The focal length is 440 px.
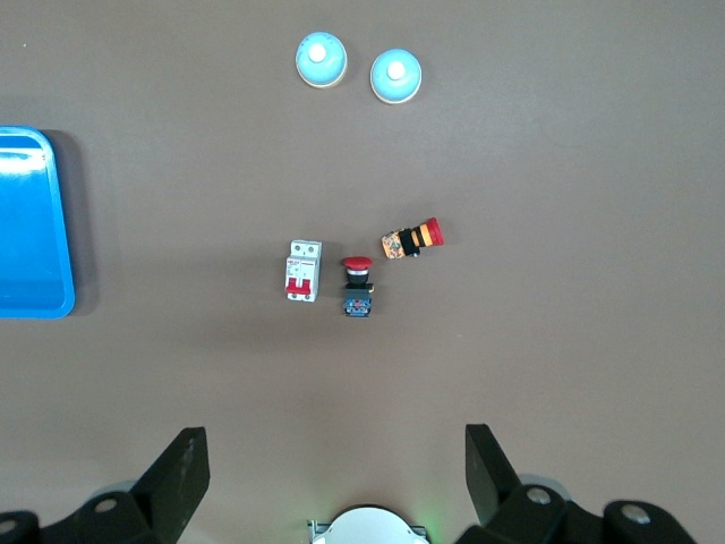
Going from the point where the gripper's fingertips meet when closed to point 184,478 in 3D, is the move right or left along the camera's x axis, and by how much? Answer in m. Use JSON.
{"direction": "left", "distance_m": 0.043}

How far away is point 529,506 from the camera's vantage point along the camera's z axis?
3.95 inches

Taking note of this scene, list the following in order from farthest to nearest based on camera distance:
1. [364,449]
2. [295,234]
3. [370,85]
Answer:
[364,449], [295,234], [370,85]

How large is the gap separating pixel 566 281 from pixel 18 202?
0.77 m

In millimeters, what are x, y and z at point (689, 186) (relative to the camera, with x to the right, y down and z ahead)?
(418, -113, 560)

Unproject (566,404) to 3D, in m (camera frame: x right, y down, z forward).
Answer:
(0.294, 0.190, 0.636)

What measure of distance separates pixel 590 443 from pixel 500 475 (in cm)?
64.2

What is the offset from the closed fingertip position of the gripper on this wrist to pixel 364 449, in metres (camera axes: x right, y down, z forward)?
(0.009, 0.209, 0.507)

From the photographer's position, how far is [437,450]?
2.178 ft

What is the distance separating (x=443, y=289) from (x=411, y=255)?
0.07 meters

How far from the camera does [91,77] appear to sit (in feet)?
1.89

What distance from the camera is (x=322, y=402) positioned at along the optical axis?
658 mm

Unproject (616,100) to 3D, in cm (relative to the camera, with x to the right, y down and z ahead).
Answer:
(31.5, -21.7, 54.3)

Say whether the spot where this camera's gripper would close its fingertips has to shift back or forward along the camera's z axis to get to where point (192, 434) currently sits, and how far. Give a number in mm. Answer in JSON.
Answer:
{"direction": "back", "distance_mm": 23}

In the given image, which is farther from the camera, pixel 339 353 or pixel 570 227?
pixel 339 353

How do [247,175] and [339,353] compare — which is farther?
[339,353]

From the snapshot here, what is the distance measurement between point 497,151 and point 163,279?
19.50 inches

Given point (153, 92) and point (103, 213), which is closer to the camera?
point (153, 92)

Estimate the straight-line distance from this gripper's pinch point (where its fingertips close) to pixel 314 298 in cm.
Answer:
40.4

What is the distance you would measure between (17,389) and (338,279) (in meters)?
0.54

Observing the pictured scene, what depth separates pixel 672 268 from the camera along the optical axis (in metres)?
0.58

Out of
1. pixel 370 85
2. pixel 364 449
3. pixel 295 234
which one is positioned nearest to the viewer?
pixel 370 85

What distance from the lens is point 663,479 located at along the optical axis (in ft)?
2.14

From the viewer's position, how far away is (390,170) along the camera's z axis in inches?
22.79

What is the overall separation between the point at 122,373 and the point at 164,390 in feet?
0.23

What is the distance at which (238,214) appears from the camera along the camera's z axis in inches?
23.74

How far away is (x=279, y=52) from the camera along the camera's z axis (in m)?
0.56
